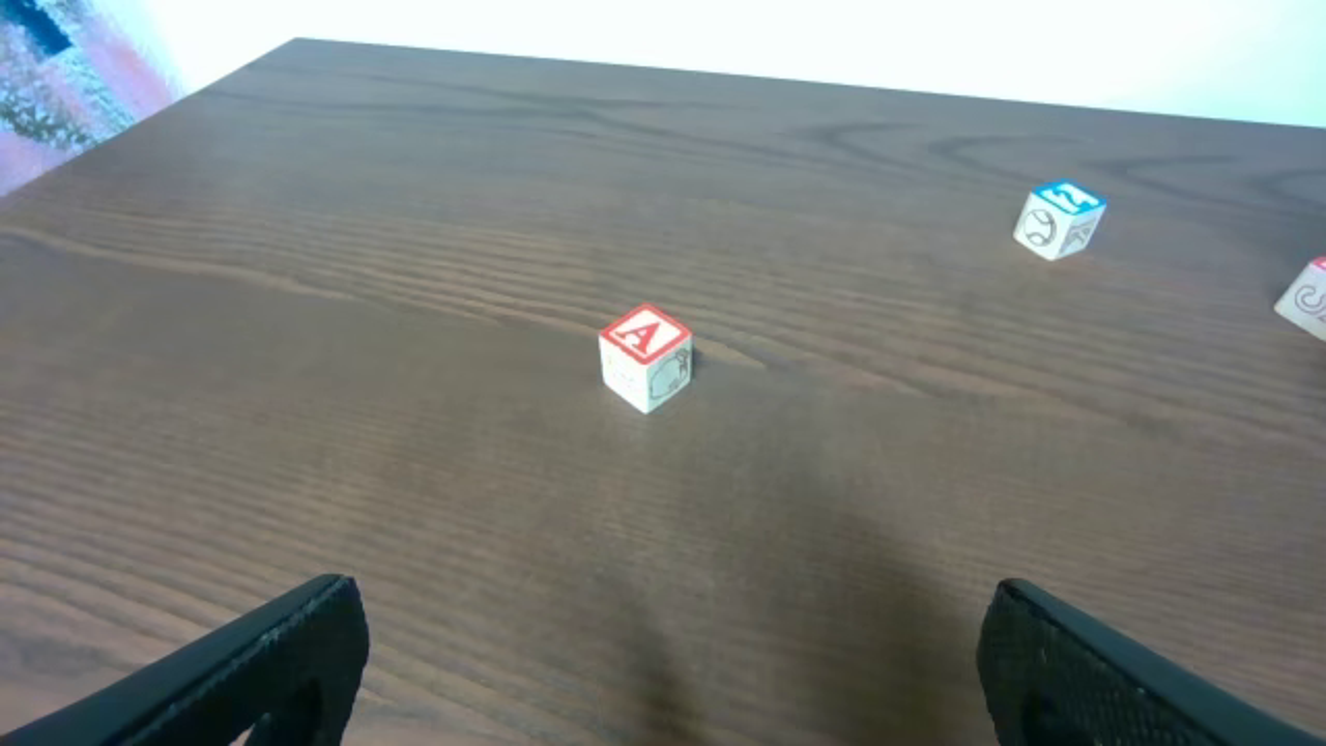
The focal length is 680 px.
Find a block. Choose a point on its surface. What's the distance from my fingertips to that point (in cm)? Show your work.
Where the fingertips would meet: at (661, 612), depth ~ 9.5 cm
Block: at (647, 342), depth ~ 28.7 cm
Ahead = object depth - fingertip depth = 28.7 - 9.5 = 19.2 cm
Right of the fingertips ~ -0.8 cm
Down from the fingertips ~ -4.7 cm
Straight-line distance = sqrt(ahead**2 + right**2 + down**2) = sqrt(19.2**2 + (-0.8)**2 + (-4.7)**2) = 19.8 cm
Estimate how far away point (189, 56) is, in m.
0.70
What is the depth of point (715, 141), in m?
0.48
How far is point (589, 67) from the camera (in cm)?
58.2
